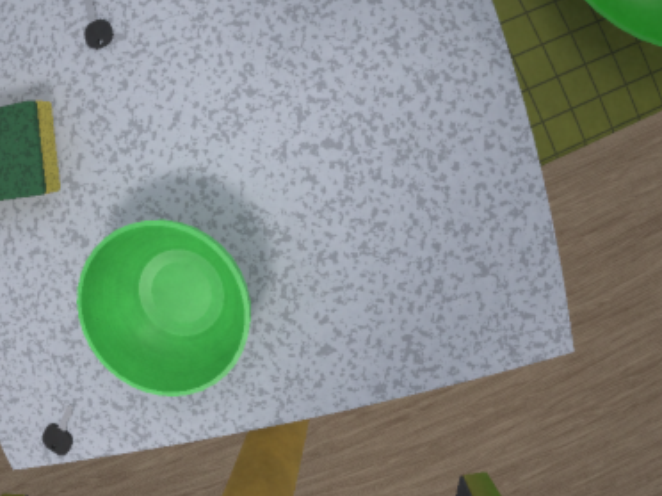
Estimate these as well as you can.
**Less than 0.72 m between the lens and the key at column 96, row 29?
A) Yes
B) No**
A

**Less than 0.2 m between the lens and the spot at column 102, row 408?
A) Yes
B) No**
B

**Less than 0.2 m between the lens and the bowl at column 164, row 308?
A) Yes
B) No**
B

